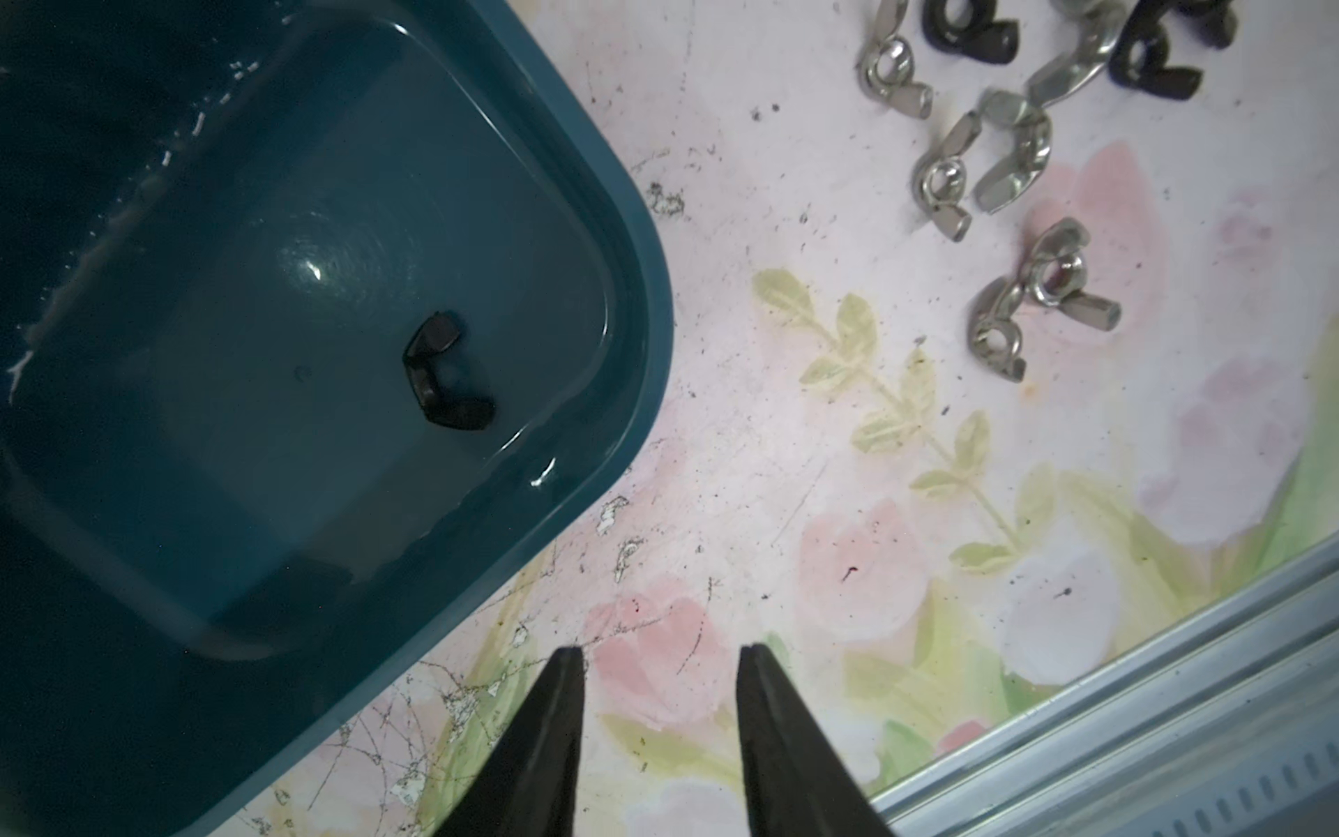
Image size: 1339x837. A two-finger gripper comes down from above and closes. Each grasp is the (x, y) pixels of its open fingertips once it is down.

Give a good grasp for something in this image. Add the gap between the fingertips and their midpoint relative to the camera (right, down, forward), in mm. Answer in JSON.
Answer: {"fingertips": [[877, 276], [1018, 83]], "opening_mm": 68, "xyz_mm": [95, -71, 157]}

